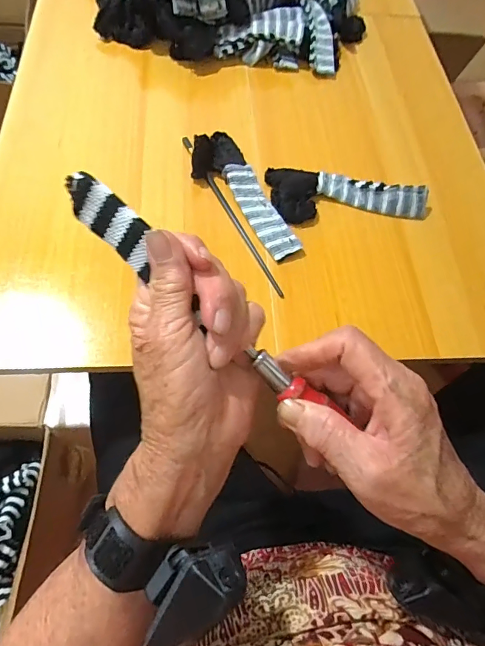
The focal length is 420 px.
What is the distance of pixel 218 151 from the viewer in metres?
0.49

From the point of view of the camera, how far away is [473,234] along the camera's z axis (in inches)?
18.55

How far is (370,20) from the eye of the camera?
2.178 ft

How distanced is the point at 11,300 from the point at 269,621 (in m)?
0.34

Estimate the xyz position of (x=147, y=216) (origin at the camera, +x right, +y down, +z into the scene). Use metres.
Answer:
(-0.103, -0.116, 0.452)

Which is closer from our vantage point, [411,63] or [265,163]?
[265,163]

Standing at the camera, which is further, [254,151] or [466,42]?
[466,42]

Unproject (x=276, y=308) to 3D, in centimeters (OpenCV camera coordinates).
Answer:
(3.4, -1.5, 41.5)

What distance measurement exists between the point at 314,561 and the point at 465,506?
0.16 m

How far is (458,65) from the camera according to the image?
0.97 metres

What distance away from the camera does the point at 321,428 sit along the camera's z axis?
224mm

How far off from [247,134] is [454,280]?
0.980ft

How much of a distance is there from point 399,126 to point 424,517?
0.52 metres

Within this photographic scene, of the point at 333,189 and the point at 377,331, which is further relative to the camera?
the point at 333,189

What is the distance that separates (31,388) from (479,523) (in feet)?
1.95

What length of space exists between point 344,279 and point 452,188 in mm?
202

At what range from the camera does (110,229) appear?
0.22 metres

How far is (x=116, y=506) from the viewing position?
9.09 inches

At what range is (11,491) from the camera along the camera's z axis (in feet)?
1.80

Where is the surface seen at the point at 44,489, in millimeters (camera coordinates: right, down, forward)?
(-266, 224, 559)

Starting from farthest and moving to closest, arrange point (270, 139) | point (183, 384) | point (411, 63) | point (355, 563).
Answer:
point (411, 63), point (270, 139), point (355, 563), point (183, 384)

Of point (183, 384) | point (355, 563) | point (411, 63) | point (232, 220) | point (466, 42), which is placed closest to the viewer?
point (183, 384)

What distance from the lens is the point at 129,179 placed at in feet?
1.55
